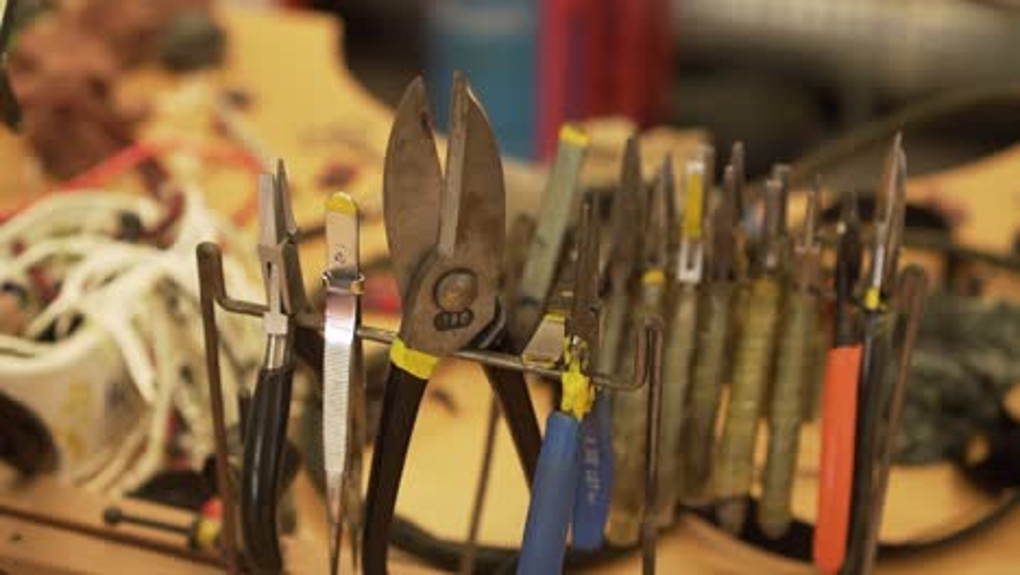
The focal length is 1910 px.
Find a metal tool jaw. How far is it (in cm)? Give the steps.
Location: (445, 223)
Opposite edges: (450, 353), (454, 77)
Size in pixels = sqrt((454 - 450)**2 + (353 - 77)**2) = 276 px
Physical size ~ 10.1 cm
Distance = focal length * physical size / size in pixels = 1910 * 10.1 / 276 = 69.9 cm
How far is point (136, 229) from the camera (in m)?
0.956
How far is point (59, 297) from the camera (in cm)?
86.5
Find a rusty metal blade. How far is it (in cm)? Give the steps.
Location: (410, 186)
Opposite edges: (404, 295), (415, 79)
Size in pixels = sqrt((415 - 404)**2 + (295 - 79)**2) = 216 px
Physical size ~ 7.8 cm
Distance = focal length * physical size / size in pixels = 1910 * 7.8 / 216 = 69.0 cm
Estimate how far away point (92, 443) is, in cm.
86.3
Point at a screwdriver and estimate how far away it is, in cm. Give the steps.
Location: (748, 371)
Opposite edges: (726, 528), (779, 184)
Size in pixels = sqrt((779 - 726)**2 + (528 - 184)**2) = 348 px
Physical size ~ 13.9 cm
Distance = focal length * physical size / size in pixels = 1910 * 13.9 / 348 = 76.3 cm
